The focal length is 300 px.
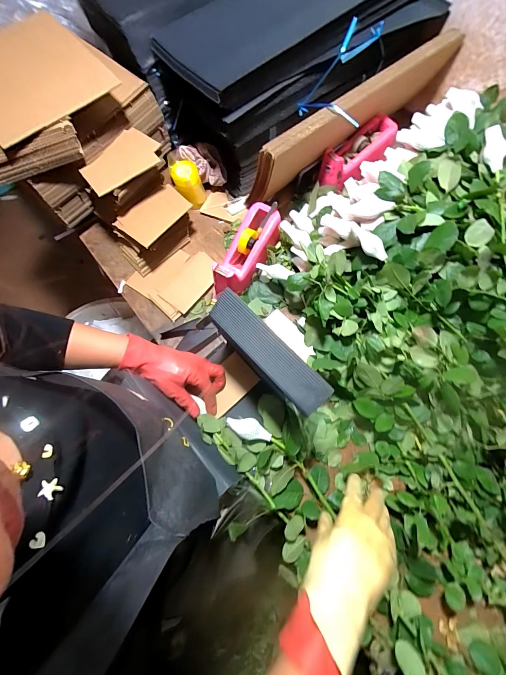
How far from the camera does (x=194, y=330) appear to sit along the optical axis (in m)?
0.635

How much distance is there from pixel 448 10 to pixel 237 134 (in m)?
0.526

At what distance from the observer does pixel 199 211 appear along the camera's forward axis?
75.4 centimetres

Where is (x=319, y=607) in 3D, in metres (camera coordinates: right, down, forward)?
(0.071, 0.282, 0.312)

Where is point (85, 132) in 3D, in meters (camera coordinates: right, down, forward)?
(-0.347, -0.430, 0.639)

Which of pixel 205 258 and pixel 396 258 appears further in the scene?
pixel 205 258

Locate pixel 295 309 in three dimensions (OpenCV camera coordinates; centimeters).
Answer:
(9.6, -6.2, 65.0)

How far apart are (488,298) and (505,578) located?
17.73 inches

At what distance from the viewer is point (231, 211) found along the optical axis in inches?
29.18

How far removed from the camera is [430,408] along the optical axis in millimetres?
492

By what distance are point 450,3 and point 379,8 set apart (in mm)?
165

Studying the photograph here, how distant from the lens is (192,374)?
52.1cm

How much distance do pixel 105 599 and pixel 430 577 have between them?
1.638 ft

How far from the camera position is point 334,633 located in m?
0.299

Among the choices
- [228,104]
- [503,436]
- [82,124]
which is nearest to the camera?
[503,436]

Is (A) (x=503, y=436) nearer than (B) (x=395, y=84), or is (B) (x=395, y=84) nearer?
(A) (x=503, y=436)

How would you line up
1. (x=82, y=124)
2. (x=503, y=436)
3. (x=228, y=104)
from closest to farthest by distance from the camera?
(x=503, y=436) < (x=228, y=104) < (x=82, y=124)

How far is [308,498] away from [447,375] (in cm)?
31.8

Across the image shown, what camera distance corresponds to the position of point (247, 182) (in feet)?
2.365

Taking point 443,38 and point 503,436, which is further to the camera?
point 443,38

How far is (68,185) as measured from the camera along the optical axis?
65.0 cm

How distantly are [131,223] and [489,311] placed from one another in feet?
2.360

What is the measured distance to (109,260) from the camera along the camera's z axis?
730 millimetres
